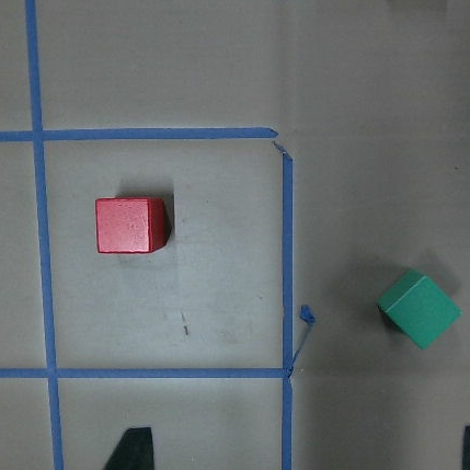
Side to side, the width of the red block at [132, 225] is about 4.7 centimetres.
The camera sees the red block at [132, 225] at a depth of 44.5 centimetres.
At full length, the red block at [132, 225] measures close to 6.6 centimetres.
